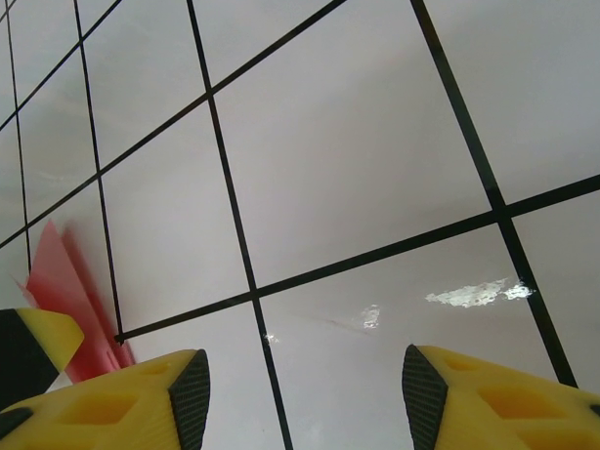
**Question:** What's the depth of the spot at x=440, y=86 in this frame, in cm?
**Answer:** 12.9 centimetres.

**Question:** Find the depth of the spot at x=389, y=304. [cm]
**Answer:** 13.3 centimetres.

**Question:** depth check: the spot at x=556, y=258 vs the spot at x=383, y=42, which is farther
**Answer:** The spot at x=383, y=42.

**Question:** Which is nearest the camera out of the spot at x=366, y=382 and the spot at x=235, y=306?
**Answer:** The spot at x=366, y=382.

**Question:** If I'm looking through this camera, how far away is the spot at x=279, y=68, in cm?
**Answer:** 16.6 centimetres.

